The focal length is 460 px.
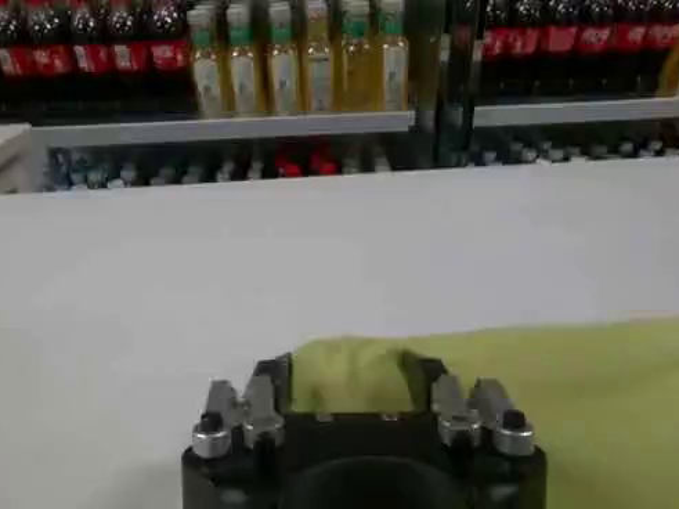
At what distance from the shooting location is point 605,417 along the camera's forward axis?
0.657 ft

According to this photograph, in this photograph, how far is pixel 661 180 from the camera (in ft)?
1.315

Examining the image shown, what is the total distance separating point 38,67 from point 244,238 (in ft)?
2.477

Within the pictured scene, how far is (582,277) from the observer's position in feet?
0.942

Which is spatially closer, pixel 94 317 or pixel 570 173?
pixel 94 317

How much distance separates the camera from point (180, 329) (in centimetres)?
25.1

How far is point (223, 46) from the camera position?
33.64 inches

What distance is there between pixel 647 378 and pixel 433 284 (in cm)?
11.6

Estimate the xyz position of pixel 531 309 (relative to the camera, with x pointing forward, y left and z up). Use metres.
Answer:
(0.262, -0.109, -0.031)

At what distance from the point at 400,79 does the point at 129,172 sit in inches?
23.80

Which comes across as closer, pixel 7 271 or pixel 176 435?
pixel 176 435

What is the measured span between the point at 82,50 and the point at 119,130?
15.1 cm

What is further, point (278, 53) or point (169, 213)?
point (278, 53)

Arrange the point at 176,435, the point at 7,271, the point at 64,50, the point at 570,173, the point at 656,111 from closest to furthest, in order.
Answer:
the point at 176,435 → the point at 7,271 → the point at 570,173 → the point at 64,50 → the point at 656,111

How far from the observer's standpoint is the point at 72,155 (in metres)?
1.074

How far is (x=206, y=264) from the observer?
0.306m

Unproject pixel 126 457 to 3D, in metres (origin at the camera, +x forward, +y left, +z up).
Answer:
(0.185, 0.089, -0.085)

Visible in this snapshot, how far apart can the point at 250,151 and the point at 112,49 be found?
14.23 inches

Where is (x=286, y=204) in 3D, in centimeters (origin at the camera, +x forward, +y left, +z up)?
(37.9, 4.4, 4.2)

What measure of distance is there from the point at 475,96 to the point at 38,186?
2.473 feet

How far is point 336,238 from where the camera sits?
33.1 centimetres

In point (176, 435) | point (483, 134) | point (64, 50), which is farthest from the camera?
point (483, 134)

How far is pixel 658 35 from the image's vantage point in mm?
917
